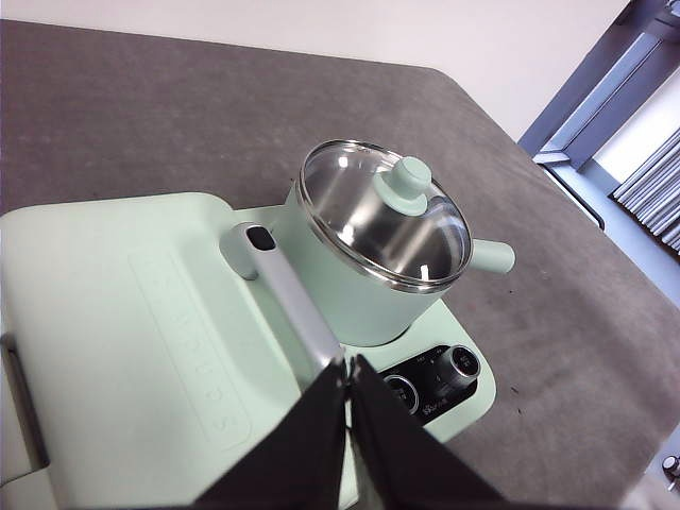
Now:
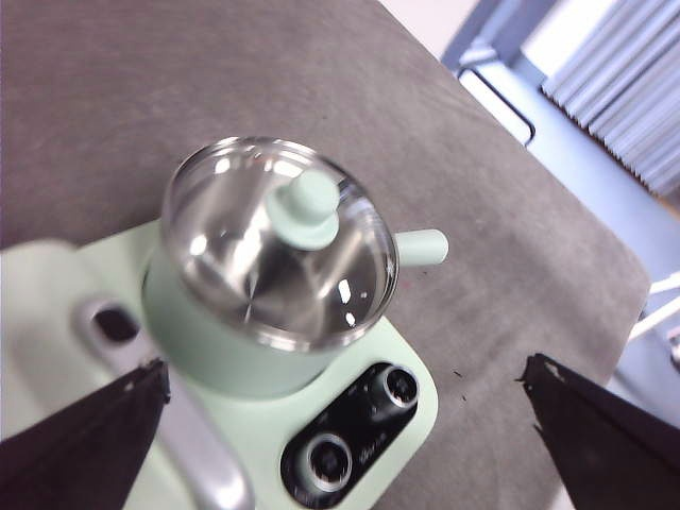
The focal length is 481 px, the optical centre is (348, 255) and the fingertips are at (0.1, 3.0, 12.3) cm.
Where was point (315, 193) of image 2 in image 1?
[414, 170]
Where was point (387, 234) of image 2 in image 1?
[464, 227]
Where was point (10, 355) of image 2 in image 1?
[179, 251]
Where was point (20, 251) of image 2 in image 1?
[189, 193]
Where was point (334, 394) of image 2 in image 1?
[405, 357]
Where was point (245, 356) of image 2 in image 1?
[349, 286]
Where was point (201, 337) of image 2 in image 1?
[314, 269]
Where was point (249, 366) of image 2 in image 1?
[347, 298]
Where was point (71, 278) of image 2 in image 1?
[223, 216]
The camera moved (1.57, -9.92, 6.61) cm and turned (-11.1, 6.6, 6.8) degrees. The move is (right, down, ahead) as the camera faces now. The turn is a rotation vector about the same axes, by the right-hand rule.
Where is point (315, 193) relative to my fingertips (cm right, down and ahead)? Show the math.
Match in image 1: (414, 170)
Lens distortion: small
Corrected for the turn = (414, 170) rotated by (11.1, -6.6, -6.8) degrees = (344, 66)
Disparity in y = 66 - 193 = -127 px
Pixels from centre = 66 - 255 = -189 px
Depth = (focal length * move down - pixels from centre * move ahead) / disparity = (481 * (-9.92) - (-189) * 6.61) / (-127) = (-4771.52 - (-1249.29)) / (-127) = -3522.23 / (-127) = 27.7 cm
Right of the camera = (x - centre x) * depth / focal length = (315 - 348) * 27.7 / 481 = -1.9 cm
Down from the camera = (y - centre y) * depth / focal length = (193 - 255) * 27.7 / 481 = -3.6 cm
From the fingertips = (right, down, depth) - fingertips = (-1.9, -3.6, 27.7) - (0.1, 3.0, 12.3) = (-2.0, -6.6, 15.4) cm
Would the fingertips close on that exact spot? no
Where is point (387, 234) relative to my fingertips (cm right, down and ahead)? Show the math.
Match in image 1: (464, 227)
Lens distortion: small
Corrected for the turn = (464, 227) rotated by (11.1, -6.6, -6.8) degrees = (400, 122)
Disparity in y = 122 - 234 = -112 px
Pixels from centre = 122 - 255 = -133 px
Depth = (focal length * move down - pixels from centre * move ahead) / disparity = (481 * (-9.92) - (-133) * 6.61) / (-112) = (-4771.52 - (-879.13)) / (-112) = -3892.39 / (-112) = 34.8 cm
Right of the camera = (x - centre x) * depth / focal length = (387 - 348) * 34.8 / 481 = 2.8 cm
Down from the camera = (y - centre y) * depth / focal length = (234 - 255) * 34.8 / 481 = -1.5 cm
From the fingertips = (right, down, depth) - fingertips = (2.8, -1.5, 34.8) - (0.1, 3.0, 12.3) = (2.7, -4.5, 22.5) cm
Would the fingertips close on that exact spot? no
